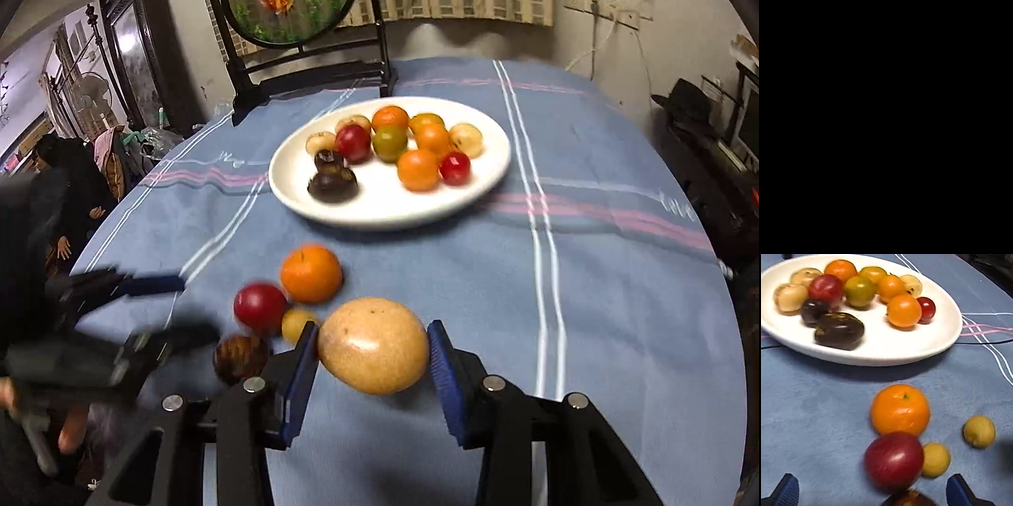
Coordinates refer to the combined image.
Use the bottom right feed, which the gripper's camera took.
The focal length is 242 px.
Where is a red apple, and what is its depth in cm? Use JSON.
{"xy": [894, 461], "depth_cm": 14.0}
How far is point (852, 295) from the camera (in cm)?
25.7
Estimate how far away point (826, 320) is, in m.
0.21
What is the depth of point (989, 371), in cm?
25.6
